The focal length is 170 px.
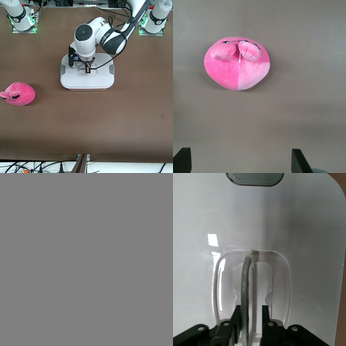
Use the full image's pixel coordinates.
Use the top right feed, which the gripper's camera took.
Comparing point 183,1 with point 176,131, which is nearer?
point 183,1

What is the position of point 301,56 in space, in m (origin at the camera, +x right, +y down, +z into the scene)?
(0.140, -0.099, 0.570)

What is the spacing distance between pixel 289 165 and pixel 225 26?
54.3 centimetres

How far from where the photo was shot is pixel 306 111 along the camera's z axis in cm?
60.4

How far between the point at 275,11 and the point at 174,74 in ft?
1.273

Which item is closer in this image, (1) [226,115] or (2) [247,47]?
(2) [247,47]

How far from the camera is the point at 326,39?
564 millimetres

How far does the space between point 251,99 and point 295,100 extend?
0.151 m

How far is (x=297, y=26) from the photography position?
0.553m

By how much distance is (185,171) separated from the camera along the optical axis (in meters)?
0.140

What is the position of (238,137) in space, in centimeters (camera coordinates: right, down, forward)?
(-7.5, 18.2, 61.1)

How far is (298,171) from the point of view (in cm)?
12.8

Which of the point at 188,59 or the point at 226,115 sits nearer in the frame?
the point at 188,59

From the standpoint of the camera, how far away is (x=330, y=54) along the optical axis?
0.573 meters

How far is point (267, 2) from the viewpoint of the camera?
537 millimetres

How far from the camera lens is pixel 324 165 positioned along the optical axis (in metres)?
0.643

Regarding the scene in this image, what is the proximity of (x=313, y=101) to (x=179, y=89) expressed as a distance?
0.461 meters

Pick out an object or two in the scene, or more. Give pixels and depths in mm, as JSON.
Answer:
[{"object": "toy", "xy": [238, 66], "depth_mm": 425}]
